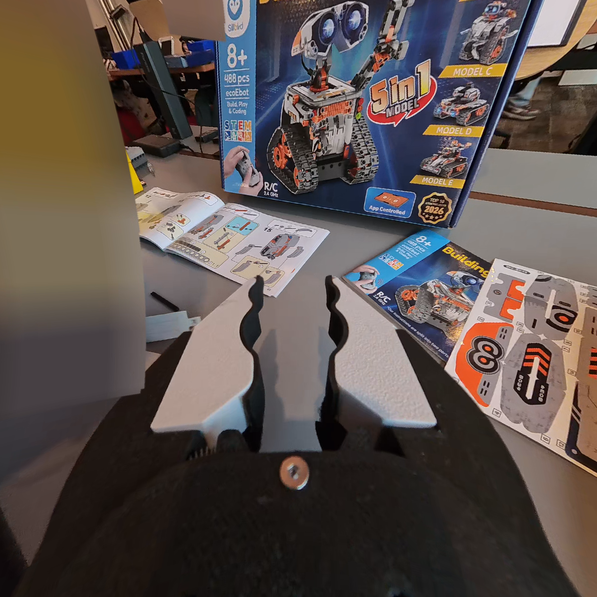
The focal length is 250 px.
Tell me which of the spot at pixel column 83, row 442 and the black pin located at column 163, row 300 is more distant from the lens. the black pin located at column 163, row 300
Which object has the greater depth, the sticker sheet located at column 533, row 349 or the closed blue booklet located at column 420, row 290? the closed blue booklet
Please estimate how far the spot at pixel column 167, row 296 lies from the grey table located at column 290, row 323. 14.7 cm
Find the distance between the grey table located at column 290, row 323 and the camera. 23.6 cm
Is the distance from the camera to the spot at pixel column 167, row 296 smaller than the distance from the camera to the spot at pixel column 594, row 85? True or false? true
